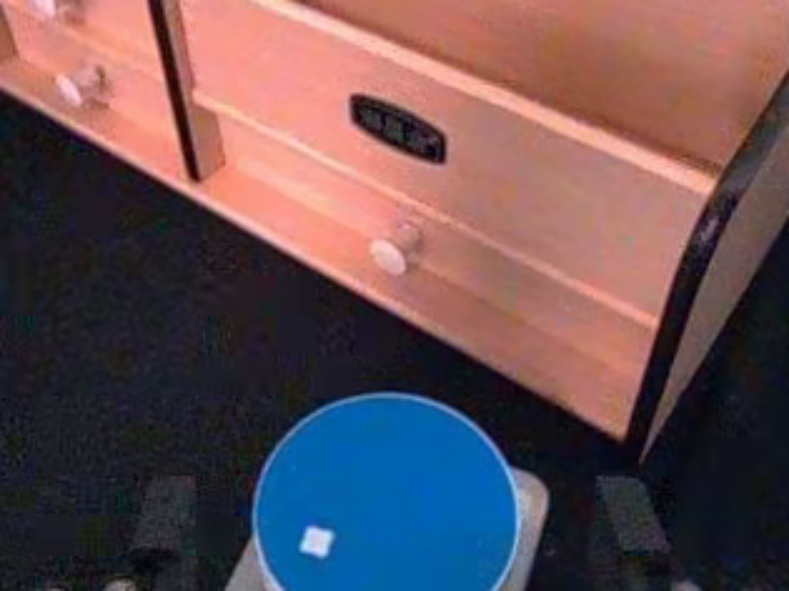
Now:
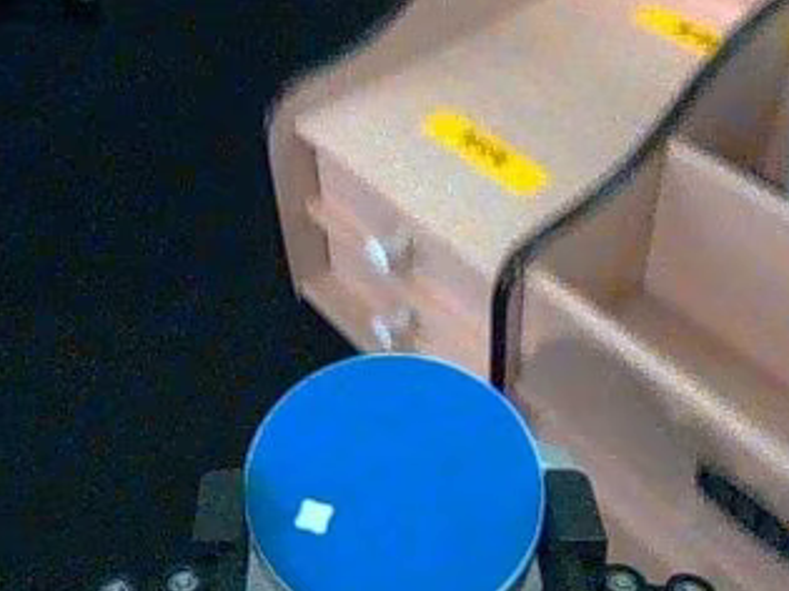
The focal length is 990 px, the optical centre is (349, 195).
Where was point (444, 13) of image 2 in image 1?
out of view
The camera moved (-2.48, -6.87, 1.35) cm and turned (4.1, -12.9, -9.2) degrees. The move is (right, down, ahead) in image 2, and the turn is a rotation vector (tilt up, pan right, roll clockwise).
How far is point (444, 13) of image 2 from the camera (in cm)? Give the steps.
In image 1: out of view, so can't triangulate
Depth ≈ 36.3 cm
